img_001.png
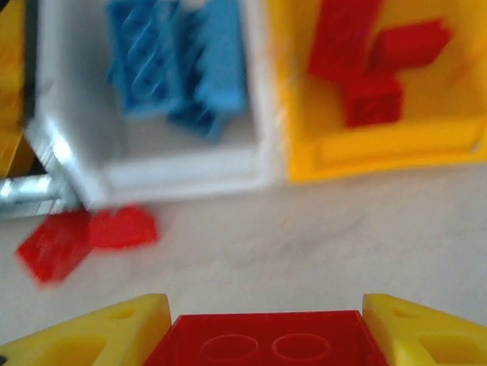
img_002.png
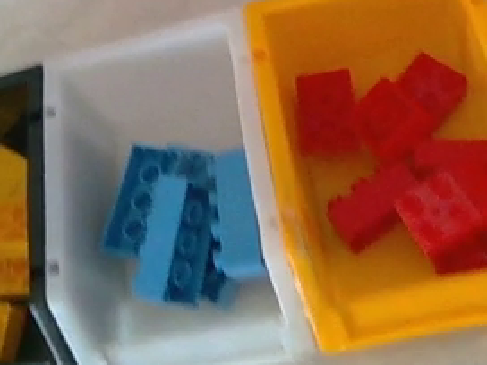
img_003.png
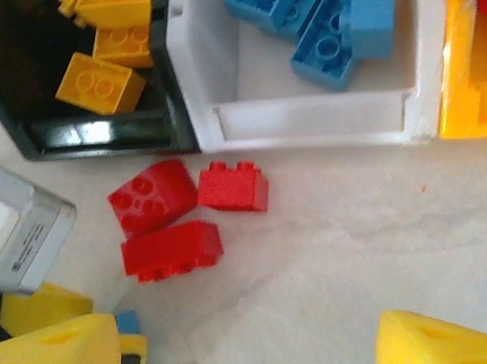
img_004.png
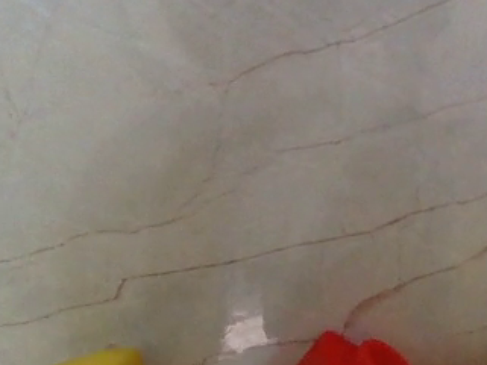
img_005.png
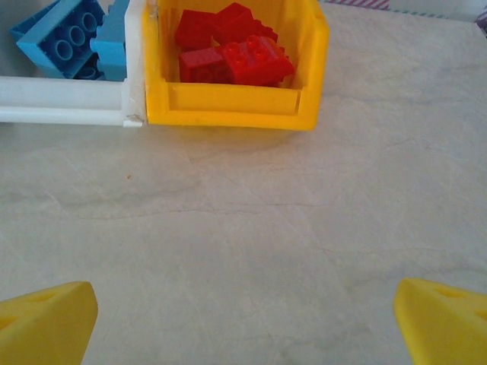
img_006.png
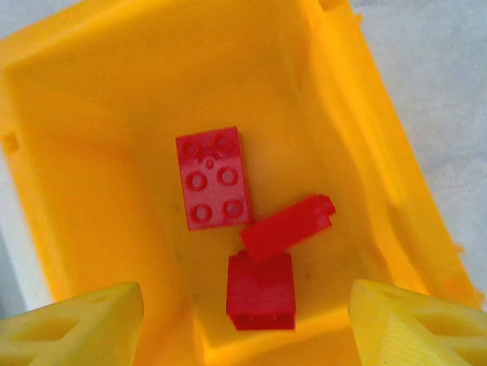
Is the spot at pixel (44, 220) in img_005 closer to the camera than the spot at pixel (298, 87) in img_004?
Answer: No.
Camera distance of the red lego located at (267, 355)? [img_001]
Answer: 76 millimeters.
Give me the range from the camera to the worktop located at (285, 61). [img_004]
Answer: 77 millimeters.
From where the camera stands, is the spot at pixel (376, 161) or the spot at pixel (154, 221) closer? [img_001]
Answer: The spot at pixel (376, 161).
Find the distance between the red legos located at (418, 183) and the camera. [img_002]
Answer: 360 millimeters.
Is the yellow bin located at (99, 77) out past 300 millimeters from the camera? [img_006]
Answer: No.
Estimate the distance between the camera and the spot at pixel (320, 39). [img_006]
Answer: 97 millimeters.
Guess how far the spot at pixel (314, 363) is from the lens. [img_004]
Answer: 86 millimeters.
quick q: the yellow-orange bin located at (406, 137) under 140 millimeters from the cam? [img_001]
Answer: No.
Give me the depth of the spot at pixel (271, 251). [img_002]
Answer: 328 millimeters.
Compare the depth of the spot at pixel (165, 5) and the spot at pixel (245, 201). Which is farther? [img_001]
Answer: The spot at pixel (245, 201).
